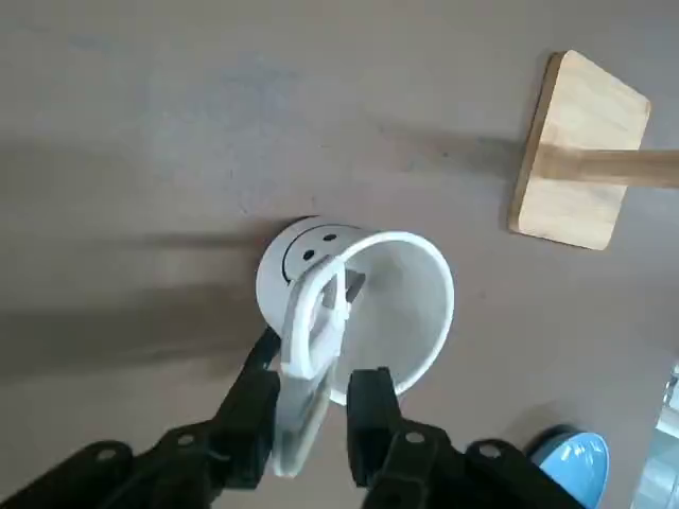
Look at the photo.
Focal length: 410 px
Camera distance of the spot at (357,146)?
Answer:
28.0 cm
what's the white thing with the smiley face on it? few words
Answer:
a white mug
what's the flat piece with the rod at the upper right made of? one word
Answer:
wood
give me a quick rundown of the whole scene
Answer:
Black gripper fingers reach in from the bottom, next to a white smiley-face mug on a plain grayish surface. A wooden piece with a rod is at the upper right. A small blue rounded object and part of a clear, shiny item are at the lower right.
farther from camera: the spot at (151,81) than the spot at (569,457)? True or false?
Answer:
false
How far does the spot at (578,436) lie from the point of view of this shot?
Answer:
48.6 cm
From the camera's point of view, is the spot at (368,69) more than 40 cm away? True or false?
Answer:
false
